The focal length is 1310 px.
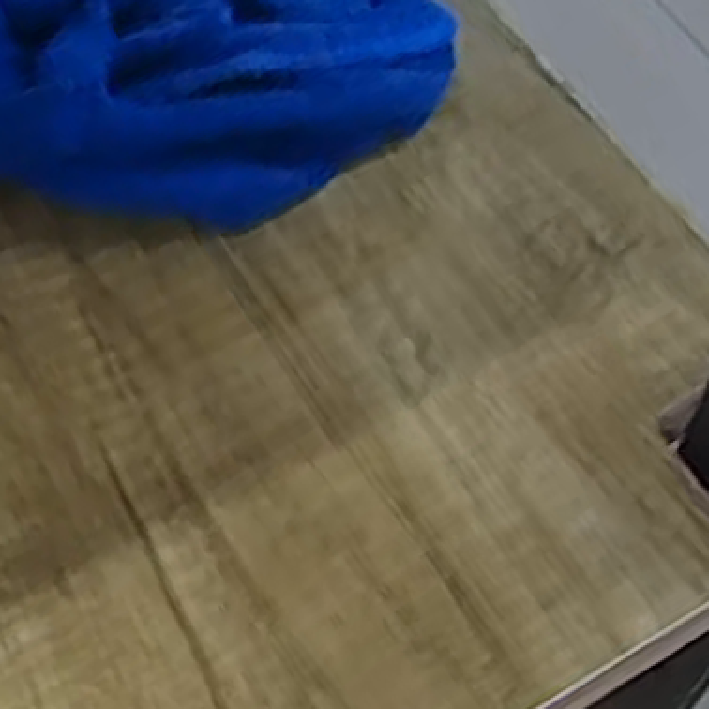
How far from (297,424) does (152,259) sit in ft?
0.191

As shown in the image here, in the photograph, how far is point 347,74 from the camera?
12.35 inches

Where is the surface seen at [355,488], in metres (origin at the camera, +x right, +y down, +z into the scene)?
(0.000, 0.029, 0.281)

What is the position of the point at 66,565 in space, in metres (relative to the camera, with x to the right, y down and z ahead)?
(-0.060, 0.044, 0.273)

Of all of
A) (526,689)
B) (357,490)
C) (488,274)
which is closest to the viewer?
(526,689)

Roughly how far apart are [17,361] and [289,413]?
0.064 m

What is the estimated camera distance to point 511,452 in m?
0.283

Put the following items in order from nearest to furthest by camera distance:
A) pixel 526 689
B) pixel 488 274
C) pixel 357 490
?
1. pixel 526 689
2. pixel 357 490
3. pixel 488 274

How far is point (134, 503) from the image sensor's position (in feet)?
0.921

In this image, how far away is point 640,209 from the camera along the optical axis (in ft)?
1.044

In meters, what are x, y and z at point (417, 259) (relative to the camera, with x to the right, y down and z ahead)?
(0.015, -0.022, 0.313)

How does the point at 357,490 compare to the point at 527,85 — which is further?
the point at 527,85

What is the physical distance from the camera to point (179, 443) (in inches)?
11.36

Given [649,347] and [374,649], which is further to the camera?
[649,347]

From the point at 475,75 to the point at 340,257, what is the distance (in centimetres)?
6.8

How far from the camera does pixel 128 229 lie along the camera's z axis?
32.0cm

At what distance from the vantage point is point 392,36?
0.325m

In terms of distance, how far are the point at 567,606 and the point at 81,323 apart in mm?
129

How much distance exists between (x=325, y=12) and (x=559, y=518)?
0.133m

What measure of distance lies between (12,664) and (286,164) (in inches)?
5.11

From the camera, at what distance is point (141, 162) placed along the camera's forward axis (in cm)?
30.4

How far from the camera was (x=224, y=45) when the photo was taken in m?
0.302

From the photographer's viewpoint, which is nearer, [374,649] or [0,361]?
[374,649]
